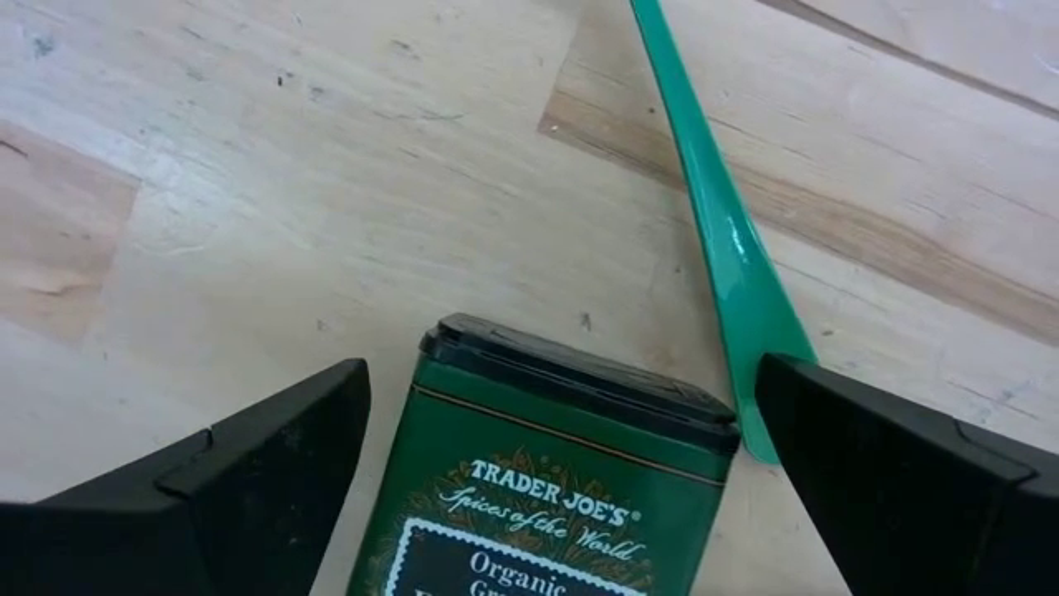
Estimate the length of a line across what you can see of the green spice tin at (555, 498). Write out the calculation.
Physical size: about 5.4 cm
Endpoints: (392, 450), (704, 542)
Size in pixels = sqrt((704 - 392)^2 + (542 - 450)^2) = 325 px
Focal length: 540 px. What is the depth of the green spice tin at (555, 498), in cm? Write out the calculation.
Distance from the camera = focal length * physical size / size in pixels = 540 * 5.4 / 325 = 9.0 cm
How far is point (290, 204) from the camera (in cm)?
12.2
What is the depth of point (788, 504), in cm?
12.0
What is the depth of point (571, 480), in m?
0.09
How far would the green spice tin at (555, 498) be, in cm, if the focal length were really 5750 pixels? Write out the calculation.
Distance from the camera = focal length * physical size / size in pixels = 5750 * 5.4 / 325 = 95.5 cm
